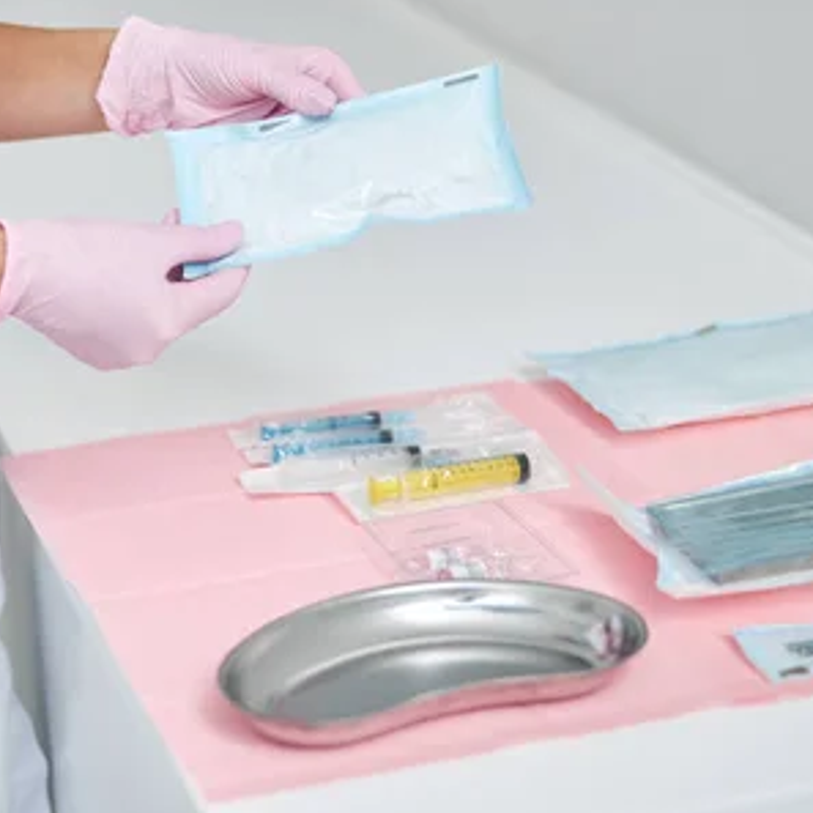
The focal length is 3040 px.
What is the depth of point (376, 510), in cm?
163.5
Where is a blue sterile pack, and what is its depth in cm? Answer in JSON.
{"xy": [351, 168], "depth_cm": 165.2}
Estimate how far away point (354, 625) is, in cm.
151.7
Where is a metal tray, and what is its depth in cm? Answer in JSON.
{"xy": [422, 655], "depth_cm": 151.2}
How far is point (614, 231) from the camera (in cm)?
207.1
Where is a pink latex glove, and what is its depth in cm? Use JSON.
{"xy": [212, 80], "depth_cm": 176.3}
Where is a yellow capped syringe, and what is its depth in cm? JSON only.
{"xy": [447, 480], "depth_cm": 164.4}
